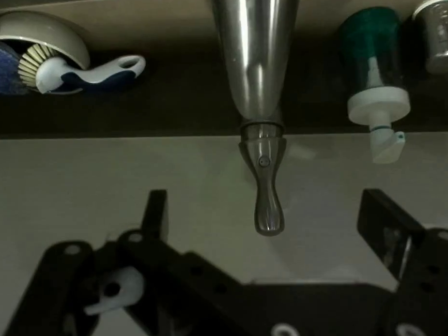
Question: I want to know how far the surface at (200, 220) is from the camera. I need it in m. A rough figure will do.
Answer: 0.48

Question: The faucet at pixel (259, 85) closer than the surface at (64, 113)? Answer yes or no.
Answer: yes

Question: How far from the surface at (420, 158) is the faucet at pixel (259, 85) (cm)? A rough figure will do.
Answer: 34

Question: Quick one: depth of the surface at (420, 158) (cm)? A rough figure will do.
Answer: 46

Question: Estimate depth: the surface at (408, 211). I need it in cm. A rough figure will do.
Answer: 46

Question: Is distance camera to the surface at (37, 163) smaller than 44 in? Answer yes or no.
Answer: yes

